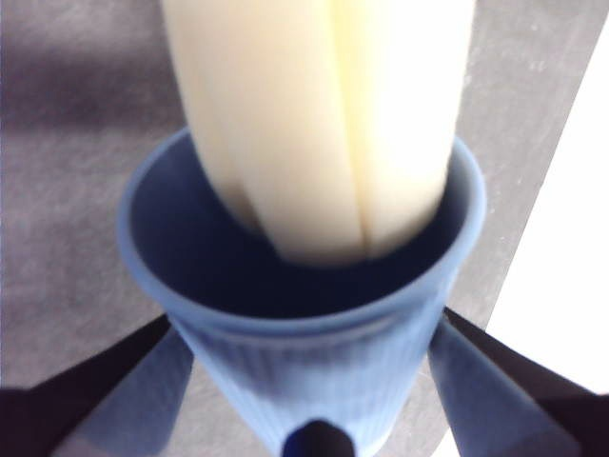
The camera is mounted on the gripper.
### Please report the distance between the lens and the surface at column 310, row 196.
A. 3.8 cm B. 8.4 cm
B

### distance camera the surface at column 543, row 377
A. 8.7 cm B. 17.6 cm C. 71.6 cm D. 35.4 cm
A

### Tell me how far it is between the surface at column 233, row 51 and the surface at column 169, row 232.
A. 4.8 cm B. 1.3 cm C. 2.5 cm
A

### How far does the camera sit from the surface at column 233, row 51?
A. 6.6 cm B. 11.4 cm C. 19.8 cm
A

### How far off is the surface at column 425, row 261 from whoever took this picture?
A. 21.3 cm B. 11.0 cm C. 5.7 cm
B

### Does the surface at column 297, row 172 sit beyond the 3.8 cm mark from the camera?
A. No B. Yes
B

